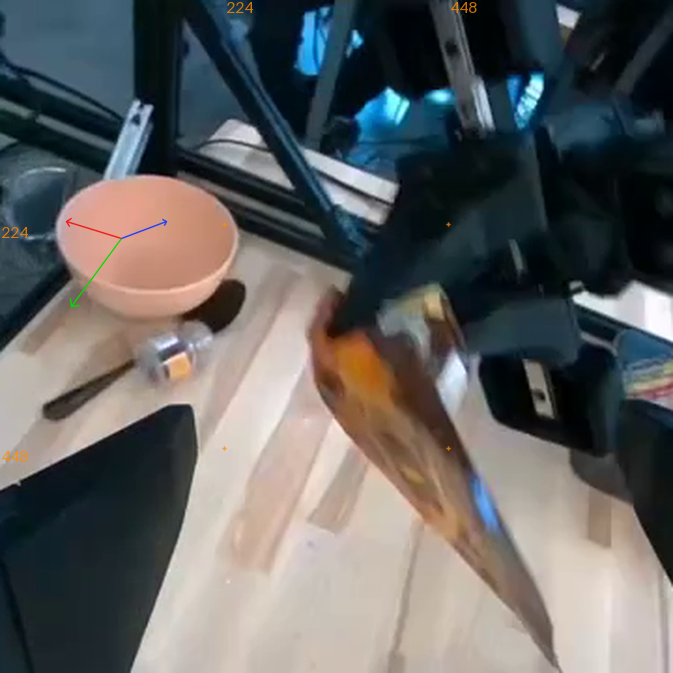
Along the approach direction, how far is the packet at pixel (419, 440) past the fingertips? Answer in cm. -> 4.0 cm
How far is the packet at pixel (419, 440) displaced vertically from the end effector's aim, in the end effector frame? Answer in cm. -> 2.4 cm down
